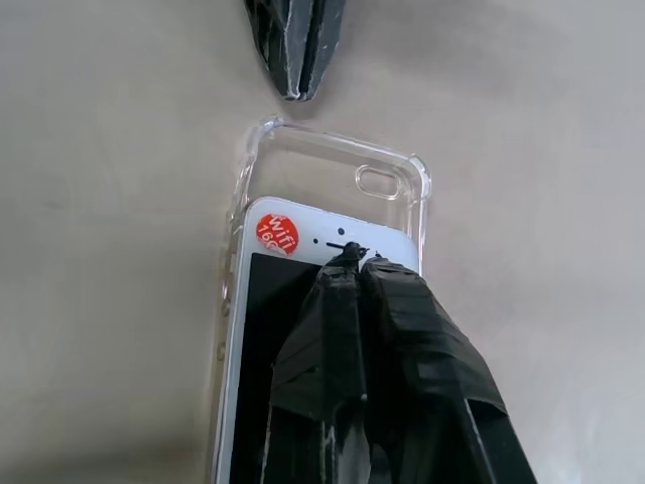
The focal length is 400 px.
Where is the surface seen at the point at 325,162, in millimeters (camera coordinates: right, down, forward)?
(2, -23, 114)

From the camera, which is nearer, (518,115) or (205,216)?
(205,216)

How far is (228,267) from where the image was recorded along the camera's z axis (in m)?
0.10

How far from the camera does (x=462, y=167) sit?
0.13 m

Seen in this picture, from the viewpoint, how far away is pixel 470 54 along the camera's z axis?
14.4cm

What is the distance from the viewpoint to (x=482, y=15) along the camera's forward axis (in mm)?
148

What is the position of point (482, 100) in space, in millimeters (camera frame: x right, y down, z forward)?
(59, -51, 142)

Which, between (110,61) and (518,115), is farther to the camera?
(518,115)

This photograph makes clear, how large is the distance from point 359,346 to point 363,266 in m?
0.03

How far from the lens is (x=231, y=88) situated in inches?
4.15

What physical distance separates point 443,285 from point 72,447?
0.10 meters

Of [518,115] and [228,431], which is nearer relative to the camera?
[228,431]

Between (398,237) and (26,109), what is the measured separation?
0.311 ft

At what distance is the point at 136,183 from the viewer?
94mm

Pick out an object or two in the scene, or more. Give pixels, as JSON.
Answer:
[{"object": "clear plastic phone case", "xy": [333, 166]}]

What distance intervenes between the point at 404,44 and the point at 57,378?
136 mm

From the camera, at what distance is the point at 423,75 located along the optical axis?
13.4cm

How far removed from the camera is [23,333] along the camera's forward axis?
0.265 ft
